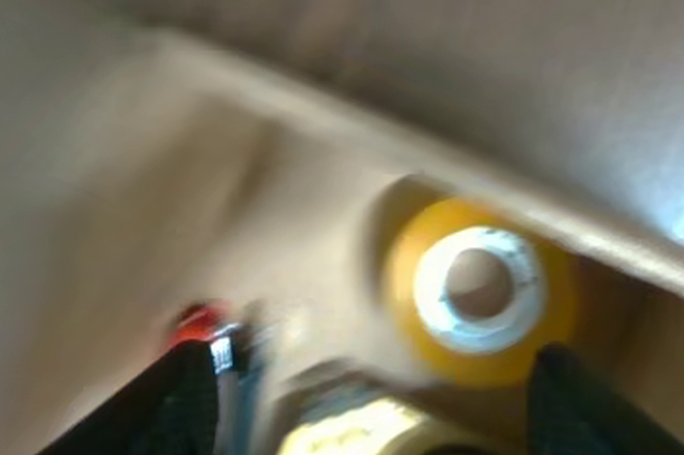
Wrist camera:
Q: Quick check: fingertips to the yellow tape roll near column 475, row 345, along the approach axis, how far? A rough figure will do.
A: 8 cm
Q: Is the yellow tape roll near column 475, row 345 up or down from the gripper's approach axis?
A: down
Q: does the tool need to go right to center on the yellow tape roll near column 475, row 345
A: yes
